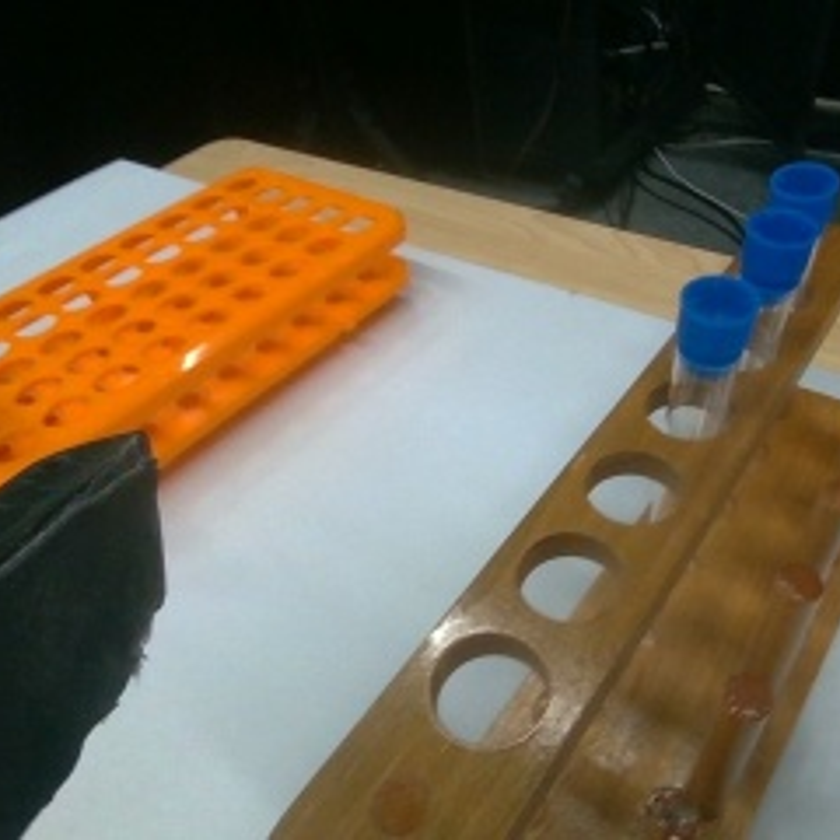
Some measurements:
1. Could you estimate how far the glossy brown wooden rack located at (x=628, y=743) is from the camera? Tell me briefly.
Maybe 20.3 cm.
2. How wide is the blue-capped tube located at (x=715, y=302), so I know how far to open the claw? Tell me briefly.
Around 1.2 cm across.
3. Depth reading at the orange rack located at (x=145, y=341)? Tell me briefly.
Maybe 31.3 cm.
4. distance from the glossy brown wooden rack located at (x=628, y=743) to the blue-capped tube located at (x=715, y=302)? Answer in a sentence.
The distance is about 11.9 cm.
